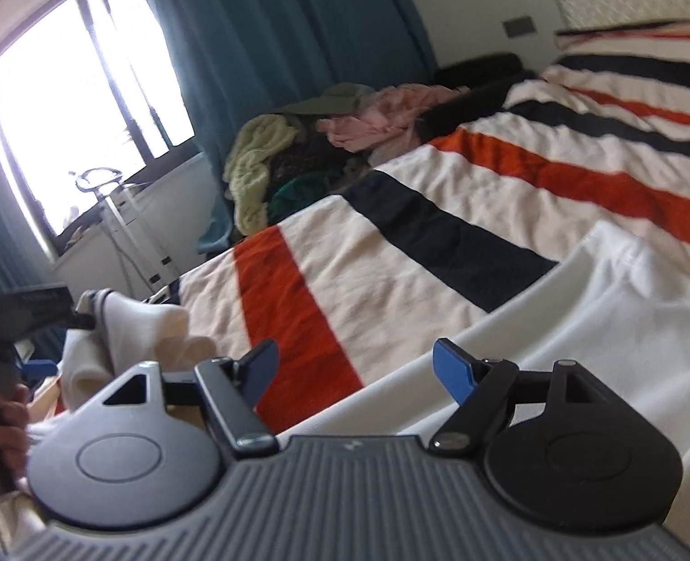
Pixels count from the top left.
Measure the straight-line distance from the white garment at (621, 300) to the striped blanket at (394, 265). about 23.2 cm
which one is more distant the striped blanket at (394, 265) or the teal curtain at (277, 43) the teal curtain
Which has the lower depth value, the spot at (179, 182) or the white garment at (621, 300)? the white garment at (621, 300)
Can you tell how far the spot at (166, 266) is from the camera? about 138.8 cm
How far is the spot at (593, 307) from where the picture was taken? about 18.8 cm
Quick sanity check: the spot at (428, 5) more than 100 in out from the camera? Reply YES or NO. NO
